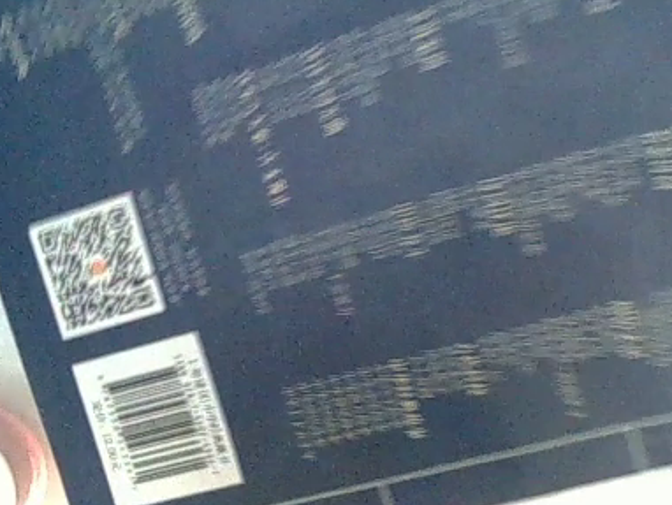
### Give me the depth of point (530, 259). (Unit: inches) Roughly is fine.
Depth: 5in.

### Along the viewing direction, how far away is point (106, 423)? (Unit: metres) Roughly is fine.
0.14m, roughly.

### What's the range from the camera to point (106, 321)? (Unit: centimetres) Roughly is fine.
I'd estimate 14cm.

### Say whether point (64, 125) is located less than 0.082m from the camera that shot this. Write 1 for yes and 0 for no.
0

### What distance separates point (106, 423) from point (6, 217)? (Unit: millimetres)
The distance is about 47mm.

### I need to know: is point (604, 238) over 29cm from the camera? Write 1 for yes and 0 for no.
0

